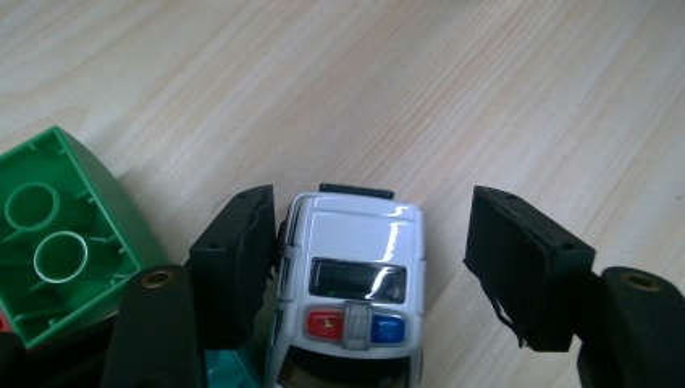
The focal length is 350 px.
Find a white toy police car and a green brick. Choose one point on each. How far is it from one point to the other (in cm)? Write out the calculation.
White toy police car: pixel (351, 274), depth ≈ 7.7 cm
Green brick: pixel (55, 235), depth ≈ 8.9 cm
Gap in the image plane ≈ 7.6 cm
Depth gap = 8.9 − 7.7 = 1.2 cm
Total distance = √(gap in the image plane² + depth gap²) = √(7.6² + 1.2²) = 7.7 cm
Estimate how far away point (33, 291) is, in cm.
8.9
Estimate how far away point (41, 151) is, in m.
0.095
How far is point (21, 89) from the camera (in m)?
0.122
